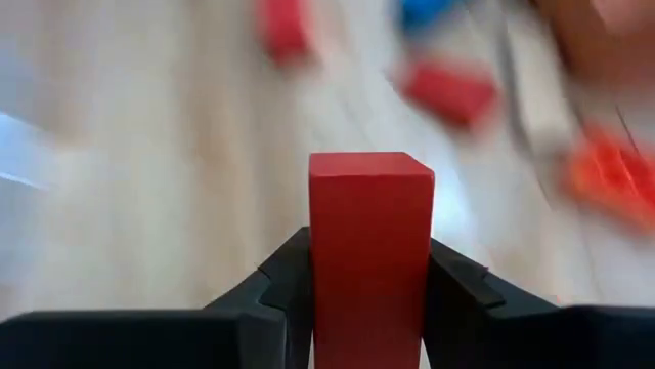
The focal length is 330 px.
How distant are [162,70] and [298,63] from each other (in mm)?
120

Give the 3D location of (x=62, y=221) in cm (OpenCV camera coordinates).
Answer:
(-20.5, 2.6, 25.1)

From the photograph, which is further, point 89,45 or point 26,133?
point 89,45

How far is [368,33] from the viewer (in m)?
0.253

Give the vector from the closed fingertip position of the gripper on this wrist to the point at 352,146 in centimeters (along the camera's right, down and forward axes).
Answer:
(0.4, -4.7, 12.0)

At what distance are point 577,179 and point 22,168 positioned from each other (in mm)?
359

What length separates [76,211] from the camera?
0.254 m

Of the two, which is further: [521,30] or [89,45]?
[89,45]

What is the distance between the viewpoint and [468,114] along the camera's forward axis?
21.6 cm

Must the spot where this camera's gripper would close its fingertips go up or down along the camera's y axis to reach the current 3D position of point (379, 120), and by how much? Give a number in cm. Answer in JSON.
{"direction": "up", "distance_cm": 6.5}

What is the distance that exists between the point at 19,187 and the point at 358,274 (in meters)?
0.260

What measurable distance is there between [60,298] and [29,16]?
284 mm

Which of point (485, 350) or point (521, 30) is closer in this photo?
point (485, 350)

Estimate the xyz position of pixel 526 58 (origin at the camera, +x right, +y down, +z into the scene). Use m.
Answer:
(0.133, -0.088, 0.225)

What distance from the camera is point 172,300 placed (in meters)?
0.222

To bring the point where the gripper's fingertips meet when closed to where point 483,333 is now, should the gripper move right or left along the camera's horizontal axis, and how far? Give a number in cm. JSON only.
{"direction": "right", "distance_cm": 1.7}

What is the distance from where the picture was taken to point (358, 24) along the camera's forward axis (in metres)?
0.257

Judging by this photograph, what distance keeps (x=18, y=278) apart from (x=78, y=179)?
0.269 feet

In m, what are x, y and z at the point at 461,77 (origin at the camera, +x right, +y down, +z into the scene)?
(0.088, -0.075, 0.227)

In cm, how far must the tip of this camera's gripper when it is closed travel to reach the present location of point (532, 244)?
13.6

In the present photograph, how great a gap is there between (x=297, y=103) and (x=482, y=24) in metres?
0.145

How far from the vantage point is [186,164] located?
0.817ft

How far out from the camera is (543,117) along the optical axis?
7.91 inches

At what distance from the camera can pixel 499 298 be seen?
0.063 m

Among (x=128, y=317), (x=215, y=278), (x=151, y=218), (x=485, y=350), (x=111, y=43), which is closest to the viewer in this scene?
(x=128, y=317)

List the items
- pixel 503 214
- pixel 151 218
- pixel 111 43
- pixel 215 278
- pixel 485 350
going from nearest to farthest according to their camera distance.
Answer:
pixel 485 350 < pixel 503 214 < pixel 215 278 < pixel 151 218 < pixel 111 43

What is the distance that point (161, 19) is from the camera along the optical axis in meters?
0.295
